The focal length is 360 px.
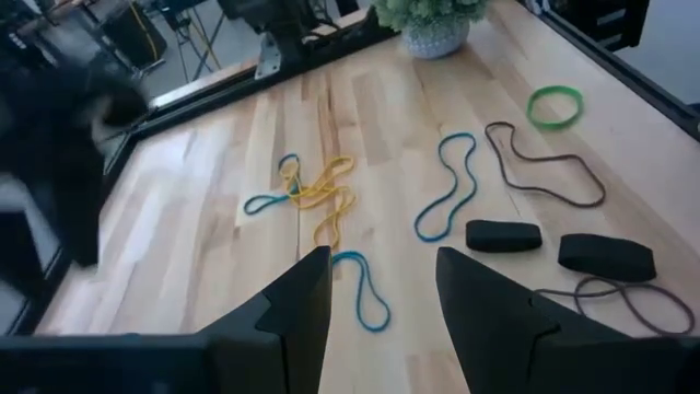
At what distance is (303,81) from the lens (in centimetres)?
61.0

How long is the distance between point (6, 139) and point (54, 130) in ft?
0.07

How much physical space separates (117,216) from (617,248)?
0.62 metres

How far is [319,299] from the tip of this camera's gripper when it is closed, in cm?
3.3

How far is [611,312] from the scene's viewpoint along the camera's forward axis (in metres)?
0.23

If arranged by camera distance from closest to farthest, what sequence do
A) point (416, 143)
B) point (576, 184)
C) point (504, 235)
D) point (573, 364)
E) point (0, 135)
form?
point (573, 364) → point (0, 135) → point (504, 235) → point (576, 184) → point (416, 143)

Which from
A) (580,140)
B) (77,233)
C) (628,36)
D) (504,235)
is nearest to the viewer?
(77,233)

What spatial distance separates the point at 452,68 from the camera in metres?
0.48

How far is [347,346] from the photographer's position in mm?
281

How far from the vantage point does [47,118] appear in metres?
0.18

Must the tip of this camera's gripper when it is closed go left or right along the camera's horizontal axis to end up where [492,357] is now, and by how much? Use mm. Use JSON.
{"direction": "right", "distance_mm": 19}

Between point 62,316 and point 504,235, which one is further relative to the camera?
point 62,316

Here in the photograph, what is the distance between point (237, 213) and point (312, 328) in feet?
1.27

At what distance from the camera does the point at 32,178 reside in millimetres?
192

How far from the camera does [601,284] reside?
0.25m

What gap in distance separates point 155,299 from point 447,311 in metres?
0.40

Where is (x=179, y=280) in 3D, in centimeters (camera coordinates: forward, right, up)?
(39.9, -19.6, -9.1)

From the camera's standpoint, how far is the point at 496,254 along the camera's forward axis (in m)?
0.29

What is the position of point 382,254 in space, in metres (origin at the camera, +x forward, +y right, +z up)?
(0.327, 0.027, -0.050)

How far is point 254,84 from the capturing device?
0.64 metres

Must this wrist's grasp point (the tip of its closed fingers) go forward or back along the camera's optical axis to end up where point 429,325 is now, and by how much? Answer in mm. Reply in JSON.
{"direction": "forward", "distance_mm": 160}

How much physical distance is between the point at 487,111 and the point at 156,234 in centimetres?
44.6

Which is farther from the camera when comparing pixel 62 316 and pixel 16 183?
pixel 62 316

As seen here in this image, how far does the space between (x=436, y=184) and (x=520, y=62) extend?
0.692 ft

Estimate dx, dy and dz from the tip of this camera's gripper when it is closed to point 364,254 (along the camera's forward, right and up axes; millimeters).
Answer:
(224, 1, -32)

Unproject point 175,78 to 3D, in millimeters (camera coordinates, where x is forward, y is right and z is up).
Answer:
(3258, -1644, 1130)

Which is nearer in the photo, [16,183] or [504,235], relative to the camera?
[16,183]
